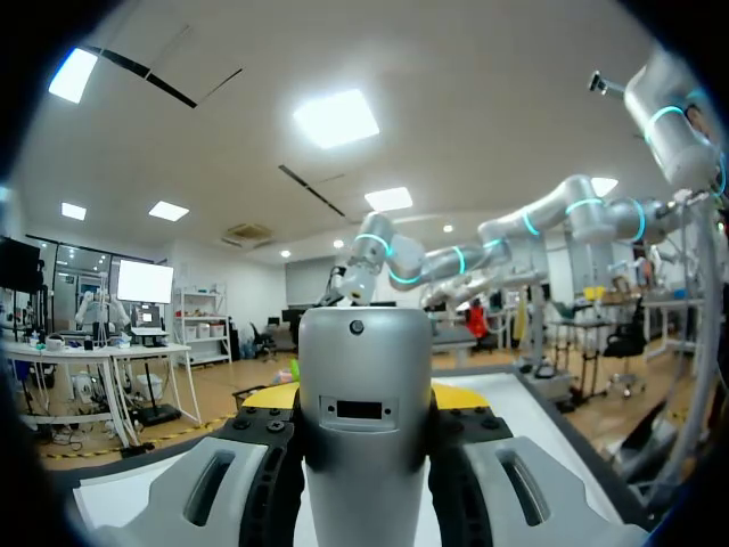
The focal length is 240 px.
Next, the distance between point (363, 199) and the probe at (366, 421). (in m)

Straight line: 3.615 meters.

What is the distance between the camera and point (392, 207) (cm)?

Somewhere near 371.2 centimeters.

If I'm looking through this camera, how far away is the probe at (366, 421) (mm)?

Roughly 73 millimeters from the viewpoint.

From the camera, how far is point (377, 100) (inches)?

The camera is 63.3 inches from point (377, 100).

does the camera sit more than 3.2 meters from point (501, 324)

yes

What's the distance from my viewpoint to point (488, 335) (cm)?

It's 447.8 centimeters away.

